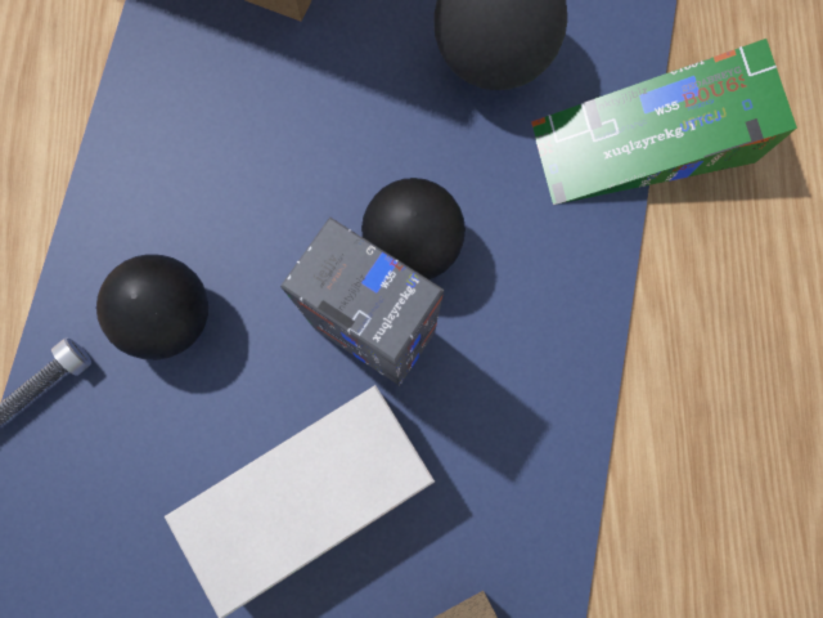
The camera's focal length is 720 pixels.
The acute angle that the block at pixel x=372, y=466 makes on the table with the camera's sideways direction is 32 deg.
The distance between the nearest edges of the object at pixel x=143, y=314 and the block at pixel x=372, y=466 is 54mm.
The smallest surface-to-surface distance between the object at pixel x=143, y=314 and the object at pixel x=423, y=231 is 67mm.
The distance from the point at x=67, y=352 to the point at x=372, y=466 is 135mm.
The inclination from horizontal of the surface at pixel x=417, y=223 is 10 deg.
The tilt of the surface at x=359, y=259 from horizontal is 0 deg.
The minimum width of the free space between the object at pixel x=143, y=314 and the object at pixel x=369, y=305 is 41mm.
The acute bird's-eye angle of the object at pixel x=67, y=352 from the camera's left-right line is 41 deg.
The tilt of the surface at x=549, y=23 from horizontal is 51 deg.
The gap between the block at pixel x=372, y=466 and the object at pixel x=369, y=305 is 7mm.
